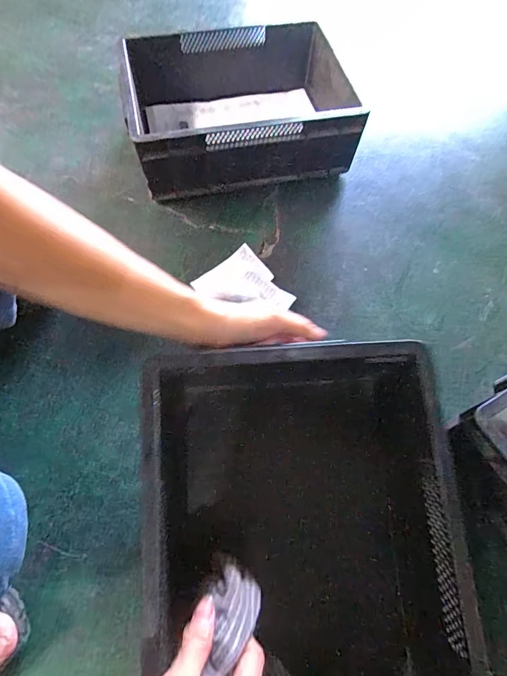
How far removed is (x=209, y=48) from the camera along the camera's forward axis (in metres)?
0.633

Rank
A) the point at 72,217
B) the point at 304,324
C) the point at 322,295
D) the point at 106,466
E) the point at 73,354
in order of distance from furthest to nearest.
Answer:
1. the point at 322,295
2. the point at 73,354
3. the point at 106,466
4. the point at 304,324
5. the point at 72,217

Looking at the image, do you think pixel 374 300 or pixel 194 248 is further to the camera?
pixel 194 248

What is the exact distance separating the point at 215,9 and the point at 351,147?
57.7cm

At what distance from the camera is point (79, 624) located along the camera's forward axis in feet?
1.263

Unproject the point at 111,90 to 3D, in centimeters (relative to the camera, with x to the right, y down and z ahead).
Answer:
(-26.0, -45.4, 70.2)

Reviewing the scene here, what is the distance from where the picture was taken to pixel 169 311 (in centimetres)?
31.1

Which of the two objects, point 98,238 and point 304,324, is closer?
point 98,238

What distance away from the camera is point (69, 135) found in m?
0.669

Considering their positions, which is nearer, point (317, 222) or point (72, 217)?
point (72, 217)

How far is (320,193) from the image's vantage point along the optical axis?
0.623 m

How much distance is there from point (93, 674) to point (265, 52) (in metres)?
0.854

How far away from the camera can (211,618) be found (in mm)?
272

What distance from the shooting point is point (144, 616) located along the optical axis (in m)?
0.385

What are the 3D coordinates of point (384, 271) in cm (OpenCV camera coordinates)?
(19.3, -9.8, 56.6)

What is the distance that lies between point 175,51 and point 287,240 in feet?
1.234

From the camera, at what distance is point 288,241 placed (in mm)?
585

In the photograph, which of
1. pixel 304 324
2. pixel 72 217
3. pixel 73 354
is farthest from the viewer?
pixel 73 354

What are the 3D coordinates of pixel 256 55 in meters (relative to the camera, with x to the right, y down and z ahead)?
(0.006, -0.476, 0.646)

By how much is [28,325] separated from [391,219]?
21.91 inches

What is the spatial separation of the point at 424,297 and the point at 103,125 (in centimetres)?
59.9

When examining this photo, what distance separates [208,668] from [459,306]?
0.506m

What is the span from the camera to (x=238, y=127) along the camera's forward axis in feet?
1.720
